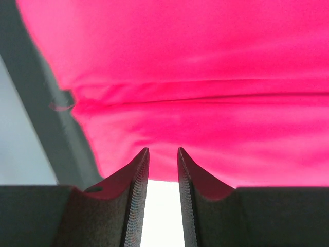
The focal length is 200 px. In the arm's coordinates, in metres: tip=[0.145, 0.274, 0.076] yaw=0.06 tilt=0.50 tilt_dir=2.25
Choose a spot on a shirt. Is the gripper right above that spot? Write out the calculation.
Shirt: at (195, 61)
Spot straight below the gripper: (182, 117)
Gap right in the picture ≈ 0.010 m
Gap up in the picture ≈ 0.056 m
Picture right, in the arm's axes = (cos(yaw), sin(yaw)) = (cos(0.06), sin(0.06)) = (0.998, 0.060)
Picture up, in the arm's axes = (-sin(yaw), cos(yaw)) = (-0.060, 0.998)
Move = gap right × picture right + gap up × picture up = 0.010 × (0.998, 0.060) + 0.056 × (-0.060, 0.998) = (0.007, 0.056) m
Goal = tip + move = (0.145, 0.274) + (0.007, 0.056) = (0.152, 0.330) m
Distance to move = √(0.007² + 0.056²) = 0.056 m
Lined up (within 0.02 m)? 0.056 ≥ 0.02, so no
